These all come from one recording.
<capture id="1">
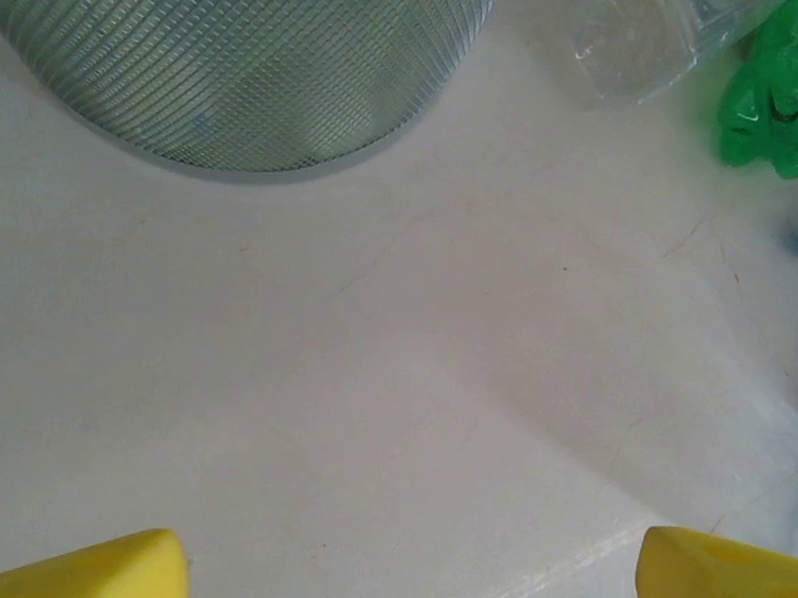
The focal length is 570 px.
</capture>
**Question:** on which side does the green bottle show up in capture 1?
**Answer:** right

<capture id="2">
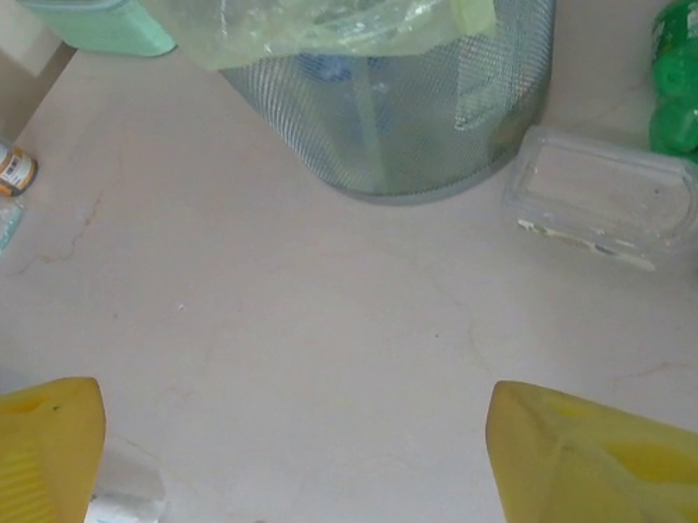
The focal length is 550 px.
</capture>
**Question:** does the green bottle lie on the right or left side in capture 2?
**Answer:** right

